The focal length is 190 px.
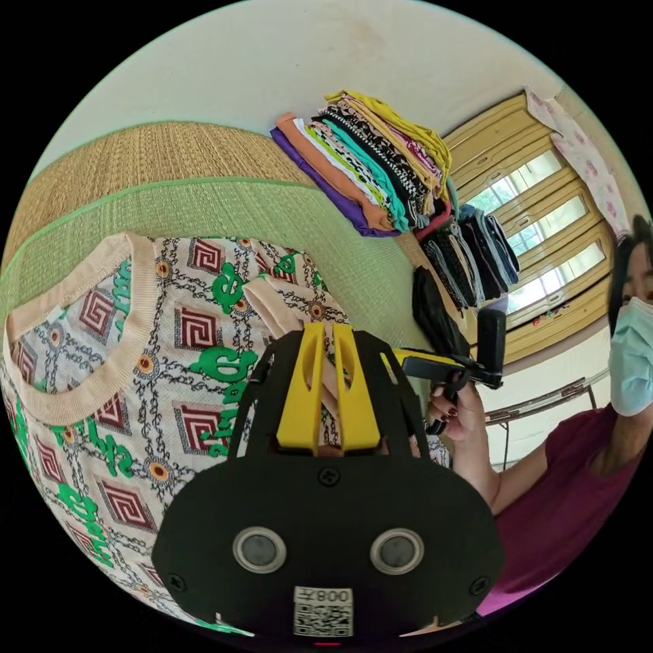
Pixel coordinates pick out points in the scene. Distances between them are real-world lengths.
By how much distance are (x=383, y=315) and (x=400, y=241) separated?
0.585m

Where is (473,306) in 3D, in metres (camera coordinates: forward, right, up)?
(1.068, 0.973, 0.175)

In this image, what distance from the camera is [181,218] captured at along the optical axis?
199 millimetres

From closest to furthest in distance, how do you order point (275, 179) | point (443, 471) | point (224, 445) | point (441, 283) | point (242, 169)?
point (443, 471) < point (224, 445) < point (242, 169) < point (275, 179) < point (441, 283)

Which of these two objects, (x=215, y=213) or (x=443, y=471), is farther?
(x=215, y=213)

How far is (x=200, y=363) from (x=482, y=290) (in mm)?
1488

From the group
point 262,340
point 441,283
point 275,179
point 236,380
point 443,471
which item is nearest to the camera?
point 443,471

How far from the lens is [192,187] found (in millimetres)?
223

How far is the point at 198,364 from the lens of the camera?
0.552 ft

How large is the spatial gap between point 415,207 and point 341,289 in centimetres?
52.1

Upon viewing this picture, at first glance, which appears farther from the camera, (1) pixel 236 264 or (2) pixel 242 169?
(2) pixel 242 169

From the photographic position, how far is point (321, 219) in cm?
43.0

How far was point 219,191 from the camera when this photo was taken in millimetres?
257

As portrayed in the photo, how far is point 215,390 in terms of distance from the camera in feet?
0.560

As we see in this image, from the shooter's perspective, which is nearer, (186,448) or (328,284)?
(186,448)

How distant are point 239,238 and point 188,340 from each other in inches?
6.95

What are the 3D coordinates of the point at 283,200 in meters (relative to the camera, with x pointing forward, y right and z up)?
(0.366, -0.102, 0.298)

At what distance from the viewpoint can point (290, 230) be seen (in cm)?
34.1

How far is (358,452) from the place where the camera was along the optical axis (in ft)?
0.200

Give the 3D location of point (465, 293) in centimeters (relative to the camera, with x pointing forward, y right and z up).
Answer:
(105.1, 89.0, 25.4)

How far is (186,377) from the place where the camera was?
156mm

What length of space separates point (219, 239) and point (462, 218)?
1.407 metres

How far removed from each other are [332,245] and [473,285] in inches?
44.90
